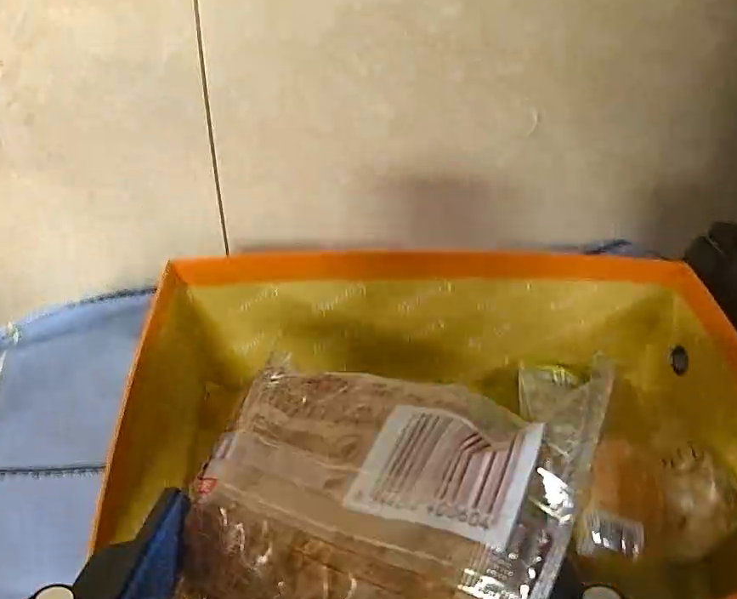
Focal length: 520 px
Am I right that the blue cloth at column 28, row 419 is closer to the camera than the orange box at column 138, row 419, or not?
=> nope
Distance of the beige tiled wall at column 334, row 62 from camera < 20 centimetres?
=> nope
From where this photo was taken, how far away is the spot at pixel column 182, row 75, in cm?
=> 30.3 centimetres
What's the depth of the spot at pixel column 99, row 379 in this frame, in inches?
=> 13.8 inches
